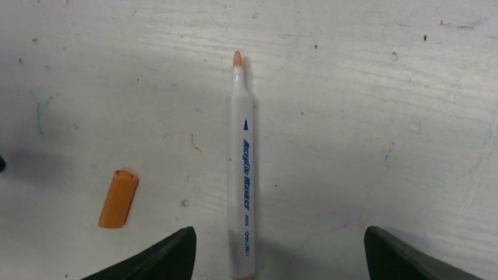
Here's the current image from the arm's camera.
- What is the real-world size of the orange cap located at (117, 199) at its longest?
1. 15 mm
2. 7 mm
3. 4 mm
4. 32 mm
- 4
